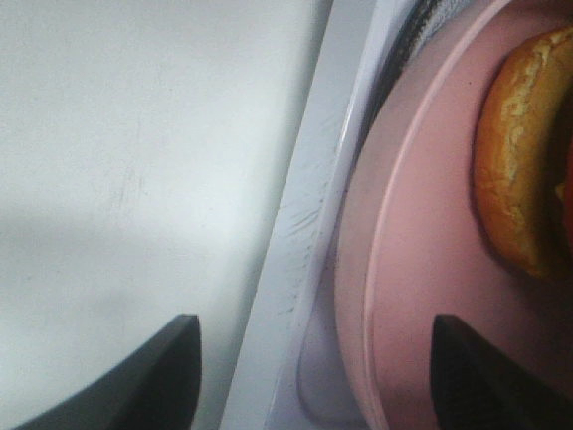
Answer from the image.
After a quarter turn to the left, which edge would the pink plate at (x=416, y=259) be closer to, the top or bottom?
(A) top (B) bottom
A

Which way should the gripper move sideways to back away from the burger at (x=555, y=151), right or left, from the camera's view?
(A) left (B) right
A

